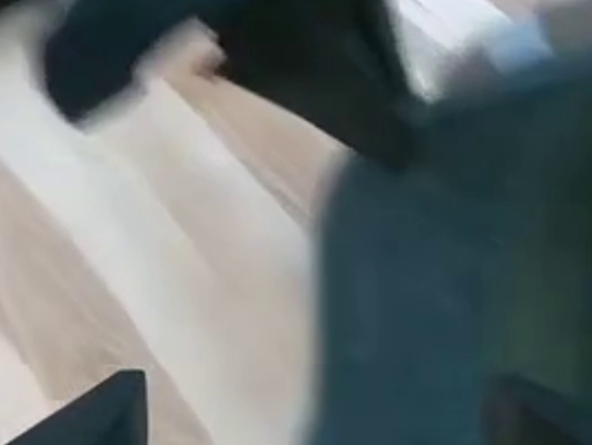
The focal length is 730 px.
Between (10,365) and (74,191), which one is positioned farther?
(74,191)

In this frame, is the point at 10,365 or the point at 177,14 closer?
the point at 177,14

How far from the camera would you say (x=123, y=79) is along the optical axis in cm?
17.9

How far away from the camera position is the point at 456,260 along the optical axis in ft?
0.815

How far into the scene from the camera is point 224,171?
1.179 ft

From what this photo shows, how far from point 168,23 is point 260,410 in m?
0.166

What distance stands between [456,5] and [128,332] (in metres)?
0.264

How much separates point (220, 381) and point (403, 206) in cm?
10.3

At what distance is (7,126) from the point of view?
0.387m

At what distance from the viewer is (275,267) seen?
1.062 feet

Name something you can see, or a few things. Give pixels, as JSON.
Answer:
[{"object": "green hat", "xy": [579, 289]}]

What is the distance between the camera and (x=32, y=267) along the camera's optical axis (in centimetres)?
32.9

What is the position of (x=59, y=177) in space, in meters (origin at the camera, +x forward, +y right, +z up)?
(0.363, -0.121, 0.022)

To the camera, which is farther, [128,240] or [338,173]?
[128,240]

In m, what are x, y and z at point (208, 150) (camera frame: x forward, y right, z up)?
(0.368, -0.045, 0.036)

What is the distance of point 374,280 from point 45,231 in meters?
0.174

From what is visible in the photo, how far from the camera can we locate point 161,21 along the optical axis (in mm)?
169

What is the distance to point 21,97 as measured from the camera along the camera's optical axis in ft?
1.313
